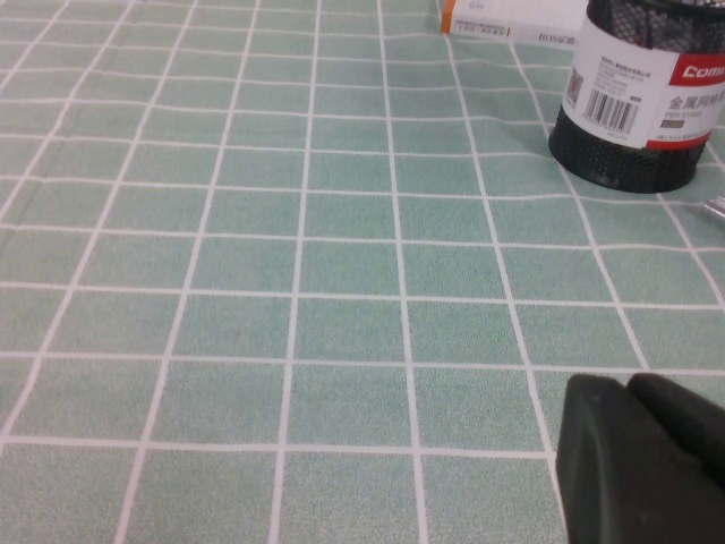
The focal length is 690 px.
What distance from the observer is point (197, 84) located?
476 mm

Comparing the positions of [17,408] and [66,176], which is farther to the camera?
[66,176]

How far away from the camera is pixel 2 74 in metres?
0.485

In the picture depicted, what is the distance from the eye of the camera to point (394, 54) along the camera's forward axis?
1.691 feet

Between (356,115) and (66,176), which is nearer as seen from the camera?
(66,176)

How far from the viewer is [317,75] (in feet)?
1.609

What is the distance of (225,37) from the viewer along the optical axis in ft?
1.760

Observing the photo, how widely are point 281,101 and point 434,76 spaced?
11.2cm

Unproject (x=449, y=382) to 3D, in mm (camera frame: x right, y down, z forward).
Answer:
(33, 41, 273)

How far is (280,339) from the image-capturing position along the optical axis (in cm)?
29.2

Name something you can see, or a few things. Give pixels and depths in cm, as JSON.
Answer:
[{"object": "worktop", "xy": [284, 285], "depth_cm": 32.0}]

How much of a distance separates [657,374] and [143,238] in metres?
0.245

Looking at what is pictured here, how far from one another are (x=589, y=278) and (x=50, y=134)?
327 mm

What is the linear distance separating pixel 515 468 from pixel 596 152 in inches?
8.07

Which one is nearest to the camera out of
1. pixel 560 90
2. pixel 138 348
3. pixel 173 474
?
pixel 173 474

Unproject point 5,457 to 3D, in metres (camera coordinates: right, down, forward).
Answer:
(-0.129, 0.064, 0.249)

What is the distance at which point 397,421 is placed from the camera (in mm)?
259

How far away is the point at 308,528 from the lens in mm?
226
